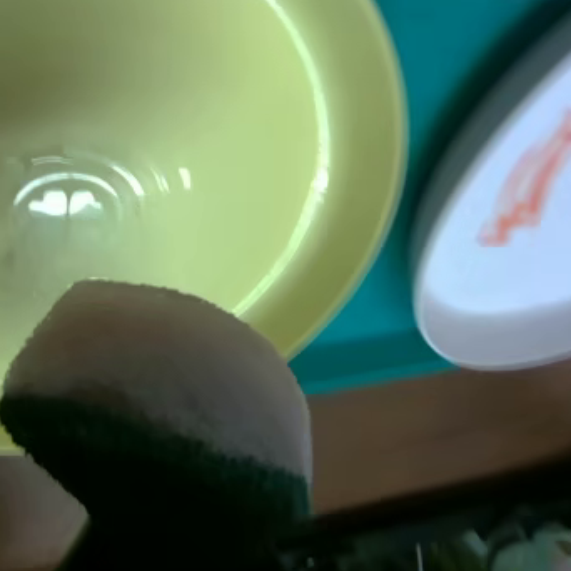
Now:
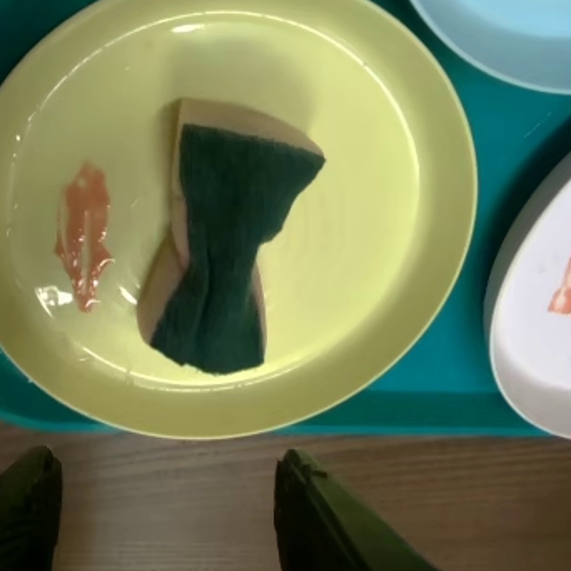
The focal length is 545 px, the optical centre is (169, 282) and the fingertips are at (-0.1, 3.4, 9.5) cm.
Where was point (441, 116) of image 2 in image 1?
[355, 37]
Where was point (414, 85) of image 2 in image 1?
out of view
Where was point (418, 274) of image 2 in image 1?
[337, 225]
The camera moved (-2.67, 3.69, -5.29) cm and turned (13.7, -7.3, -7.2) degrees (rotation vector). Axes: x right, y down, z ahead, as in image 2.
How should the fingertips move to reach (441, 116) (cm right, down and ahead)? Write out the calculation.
In image 1: (355, 37)
Lens distortion: small
Without the rotation = (355, 37) rotated by (-13.7, 7.3, 7.2) degrees = (441, 200)
Shift in y = 200 - 116 = 84 px
Pixels from centre = 200 - 282 = -82 px
Depth = (focal length * move down - pixels from centre * move ahead) / shift = (545 * 3.69 - (-82) * (-5.29)) / 84 = (2011.05 - 433.78) / 84 = 1577.27 / 84 = 18.8 cm
Right of the camera = (x - centre x) * depth / focal length = (441 - 169) * 18.8 / 545 = 9.4 cm
Down from the camera = (y - centre y) * depth / focal length = (116 - 282) * 18.8 / 545 = -5.7 cm
Offset = (right, down, depth) - fingertips = (9.4, -5.7, 18.8) - (-0.1, 3.4, 9.5) = (9.5, -9.1, 9.3) cm
Between the fingers? no
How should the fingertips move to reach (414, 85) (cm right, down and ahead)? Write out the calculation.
In image 1: out of view, so can't triangulate
Depth by eye ≈ 18.0 cm
Right of the camera = (x - centre x) * depth / focal length = (414 - 169) * 18.0 / 545 = 8.1 cm
Down from the camera = (y - centre y) * depth / focal length = (85 - 282) * 18.0 / 545 = -6.5 cm
Offset = (right, down, depth) - fingertips = (8.1, -6.5, 18.0) - (-0.1, 3.4, 9.5) = (8.2, -9.9, 8.5) cm
Between the fingers? no
